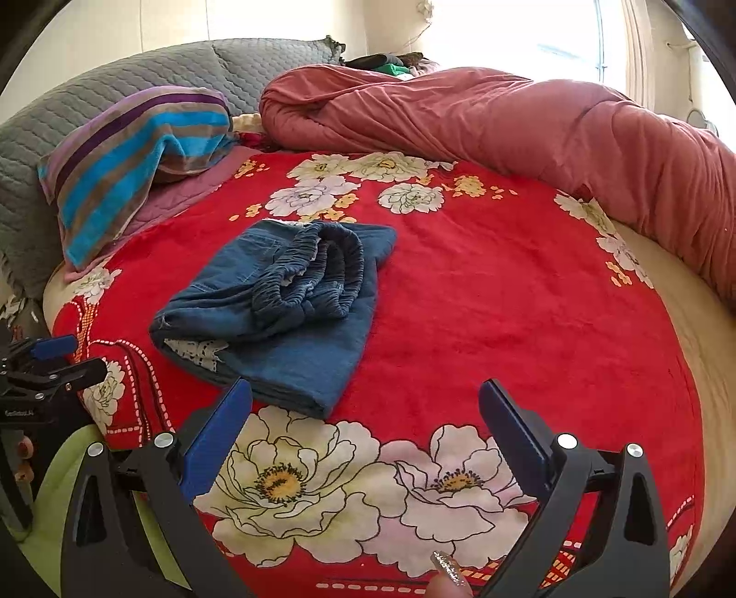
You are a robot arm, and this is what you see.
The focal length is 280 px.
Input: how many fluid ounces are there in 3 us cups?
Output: there are 24 us fluid ounces in 3 us cups.
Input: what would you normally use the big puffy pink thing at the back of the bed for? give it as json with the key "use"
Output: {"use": "keeping warm in bed"}
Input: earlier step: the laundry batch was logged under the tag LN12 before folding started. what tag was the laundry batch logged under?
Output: the laundry batch was logged under the tag LN12.
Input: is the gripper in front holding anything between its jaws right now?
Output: no, its jaws are open and there's nothing gripped between them.
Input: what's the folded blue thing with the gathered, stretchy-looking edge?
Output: it looks like a folded piece of denim clothing, probably a pair of jeans.
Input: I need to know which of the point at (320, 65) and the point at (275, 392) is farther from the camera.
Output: The point at (320, 65)
